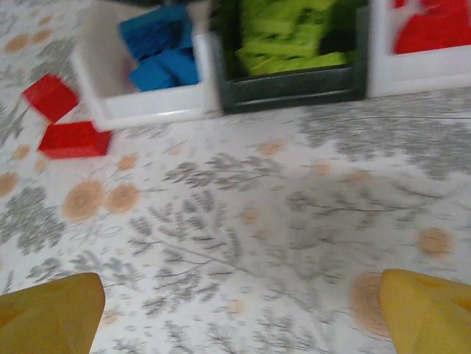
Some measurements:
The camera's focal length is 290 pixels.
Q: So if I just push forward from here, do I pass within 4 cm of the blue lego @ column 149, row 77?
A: Nope.
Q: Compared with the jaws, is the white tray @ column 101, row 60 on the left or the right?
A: Left.
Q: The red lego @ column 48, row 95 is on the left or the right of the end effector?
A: Left.
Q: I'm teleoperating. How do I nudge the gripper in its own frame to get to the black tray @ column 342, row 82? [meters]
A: 0.082 m to the right / 0.044 m up / 0.163 m forward.
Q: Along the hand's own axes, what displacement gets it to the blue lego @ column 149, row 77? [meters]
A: 0.085 m to the left / 0.042 m up / 0.223 m forward.
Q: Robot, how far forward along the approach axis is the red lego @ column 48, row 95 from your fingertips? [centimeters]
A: 24.4 cm.
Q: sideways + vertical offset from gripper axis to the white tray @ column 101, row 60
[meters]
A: 0.127 m to the left / 0.057 m up.
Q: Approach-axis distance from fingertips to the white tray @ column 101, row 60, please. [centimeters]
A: 22.1 cm.
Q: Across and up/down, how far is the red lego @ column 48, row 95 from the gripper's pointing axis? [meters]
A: 0.202 m to the left / 0.022 m up.
